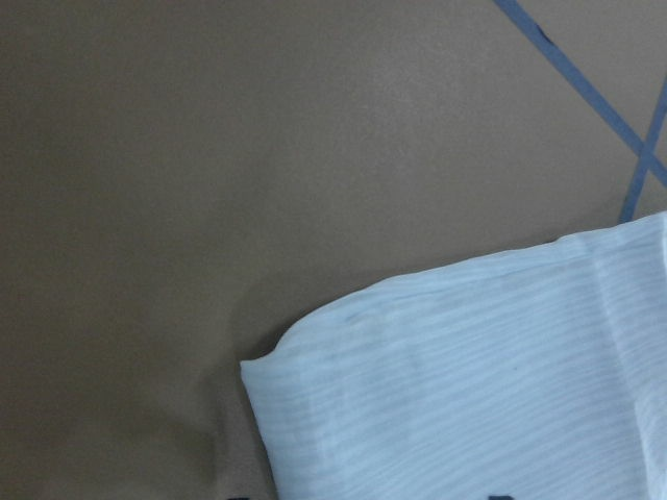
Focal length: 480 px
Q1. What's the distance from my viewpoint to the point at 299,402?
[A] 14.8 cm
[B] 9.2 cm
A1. [A] 14.8 cm

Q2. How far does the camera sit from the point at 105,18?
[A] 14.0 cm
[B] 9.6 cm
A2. [A] 14.0 cm

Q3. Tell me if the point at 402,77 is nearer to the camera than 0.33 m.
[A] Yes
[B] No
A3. [A] Yes

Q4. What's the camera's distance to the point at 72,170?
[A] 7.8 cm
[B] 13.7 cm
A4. [B] 13.7 cm

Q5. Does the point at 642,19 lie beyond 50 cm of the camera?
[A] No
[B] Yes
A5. [A] No

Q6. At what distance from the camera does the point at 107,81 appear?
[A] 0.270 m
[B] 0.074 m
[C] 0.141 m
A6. [C] 0.141 m

